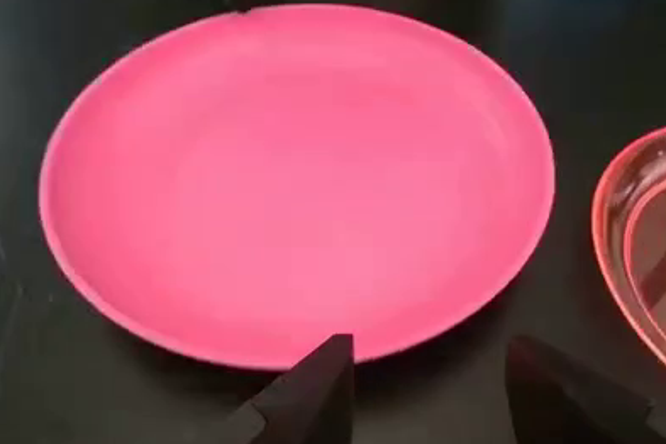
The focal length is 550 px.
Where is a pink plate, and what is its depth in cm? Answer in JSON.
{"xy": [299, 166], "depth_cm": 23.6}
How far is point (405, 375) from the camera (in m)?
0.190
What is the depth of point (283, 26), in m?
0.257
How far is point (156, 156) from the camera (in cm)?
22.8
